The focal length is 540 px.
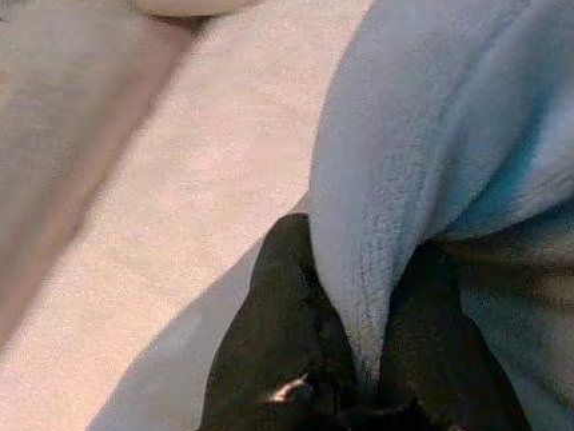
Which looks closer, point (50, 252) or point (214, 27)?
point (50, 252)

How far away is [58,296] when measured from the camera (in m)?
0.676

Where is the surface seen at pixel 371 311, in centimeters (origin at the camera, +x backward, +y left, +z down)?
(-6.6, -1.0, 1.2)

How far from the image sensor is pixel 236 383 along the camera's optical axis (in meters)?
0.062

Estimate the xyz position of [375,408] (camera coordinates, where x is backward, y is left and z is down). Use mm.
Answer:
(-63, -10, 22)

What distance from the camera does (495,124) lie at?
0.068 m

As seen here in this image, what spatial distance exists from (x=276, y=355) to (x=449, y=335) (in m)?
0.020

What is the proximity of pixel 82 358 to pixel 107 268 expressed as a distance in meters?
0.125

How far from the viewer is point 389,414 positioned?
6.1cm

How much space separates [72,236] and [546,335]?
758 mm

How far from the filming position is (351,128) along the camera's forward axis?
0.225 ft

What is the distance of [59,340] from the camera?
1.984ft

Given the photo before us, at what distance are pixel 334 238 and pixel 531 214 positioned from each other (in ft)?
0.096

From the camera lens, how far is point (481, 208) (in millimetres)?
76

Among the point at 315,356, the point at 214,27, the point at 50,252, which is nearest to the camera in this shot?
the point at 315,356

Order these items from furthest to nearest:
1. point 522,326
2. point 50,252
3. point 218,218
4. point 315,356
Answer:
point 50,252, point 218,218, point 522,326, point 315,356

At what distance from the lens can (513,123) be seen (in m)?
0.069

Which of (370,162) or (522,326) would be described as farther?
(522,326)

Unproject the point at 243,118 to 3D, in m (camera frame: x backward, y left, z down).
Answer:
(-0.715, 0.058, -0.128)

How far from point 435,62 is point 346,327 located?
0.112ft

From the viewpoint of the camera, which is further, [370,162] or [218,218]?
[218,218]

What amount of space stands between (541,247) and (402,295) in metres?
0.029

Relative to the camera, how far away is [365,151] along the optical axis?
0.067 meters
